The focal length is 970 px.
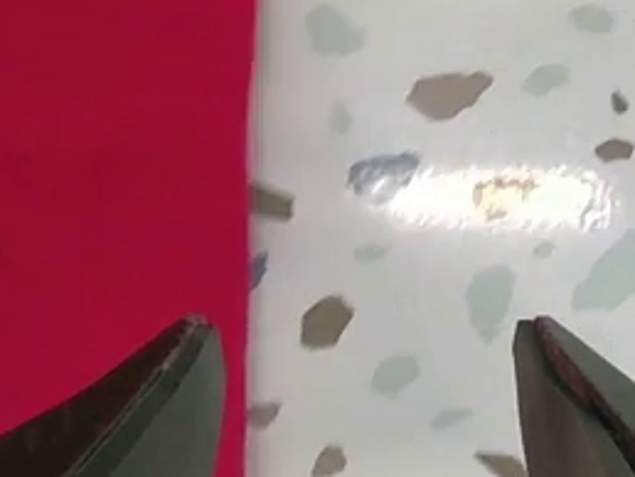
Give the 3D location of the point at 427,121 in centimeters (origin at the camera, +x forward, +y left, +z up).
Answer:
(24.3, -2.8, 2.9)

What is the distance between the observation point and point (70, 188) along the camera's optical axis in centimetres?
23.5

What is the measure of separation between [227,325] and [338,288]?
0.099 feet

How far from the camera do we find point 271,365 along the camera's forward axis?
26.0 cm

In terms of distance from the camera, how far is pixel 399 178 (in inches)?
9.73

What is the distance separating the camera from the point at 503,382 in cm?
26.8

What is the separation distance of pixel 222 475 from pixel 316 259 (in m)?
0.063

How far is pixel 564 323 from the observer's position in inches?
10.40

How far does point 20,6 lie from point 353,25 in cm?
7.7

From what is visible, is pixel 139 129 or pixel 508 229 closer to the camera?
pixel 139 129

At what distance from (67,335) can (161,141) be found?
0.055m

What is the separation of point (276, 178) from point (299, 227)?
0.014m

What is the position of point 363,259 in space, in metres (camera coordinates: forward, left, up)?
(0.253, -0.012, -0.005)

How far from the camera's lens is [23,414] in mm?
253

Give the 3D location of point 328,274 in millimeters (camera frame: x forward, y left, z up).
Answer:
(254, -3, -9)

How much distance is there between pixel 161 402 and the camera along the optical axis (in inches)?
4.39

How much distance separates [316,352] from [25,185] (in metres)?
0.085

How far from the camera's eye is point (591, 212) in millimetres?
255

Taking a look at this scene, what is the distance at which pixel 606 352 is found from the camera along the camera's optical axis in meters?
0.268
